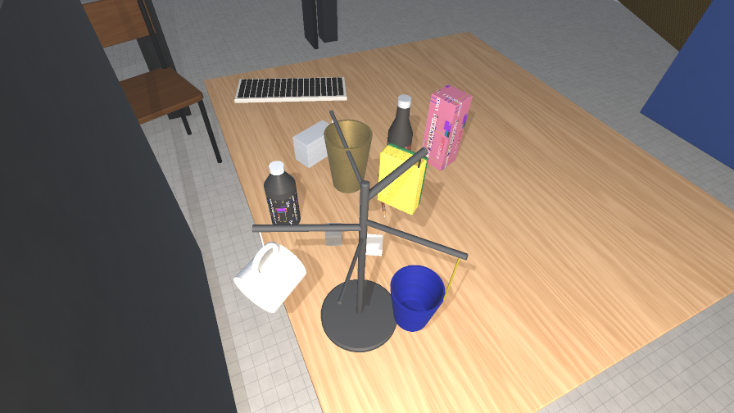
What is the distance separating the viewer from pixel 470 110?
123.9 cm

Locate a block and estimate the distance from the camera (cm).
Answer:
(374, 244), 82.8 cm

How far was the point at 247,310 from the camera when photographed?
1677mm

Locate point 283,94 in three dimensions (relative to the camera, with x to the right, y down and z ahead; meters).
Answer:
(-0.269, -0.362, 1.231)

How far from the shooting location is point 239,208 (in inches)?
81.84

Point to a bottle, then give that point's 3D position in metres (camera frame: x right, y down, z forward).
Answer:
(282, 196), at (-0.177, -0.021, 0.793)

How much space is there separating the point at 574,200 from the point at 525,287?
0.326m

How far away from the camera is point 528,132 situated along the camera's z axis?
1.168m

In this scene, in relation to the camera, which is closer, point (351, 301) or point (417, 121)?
point (351, 301)

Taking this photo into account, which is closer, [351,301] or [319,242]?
[351,301]

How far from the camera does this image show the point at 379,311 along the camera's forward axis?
730mm

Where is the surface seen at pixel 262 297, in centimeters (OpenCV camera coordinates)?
(-15.8, 13.7, 57.4)

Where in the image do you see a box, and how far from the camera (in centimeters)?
(446,125), 93.5 centimeters

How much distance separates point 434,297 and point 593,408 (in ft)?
4.317

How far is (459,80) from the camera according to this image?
136.6cm

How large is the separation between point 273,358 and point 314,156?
3.107ft

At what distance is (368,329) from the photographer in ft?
2.312

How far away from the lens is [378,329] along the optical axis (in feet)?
2.315

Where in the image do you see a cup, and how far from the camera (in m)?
(340, 156), 0.525 m

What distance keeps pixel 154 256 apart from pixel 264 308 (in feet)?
1.569

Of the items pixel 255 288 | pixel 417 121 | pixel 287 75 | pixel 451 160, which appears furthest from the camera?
pixel 287 75
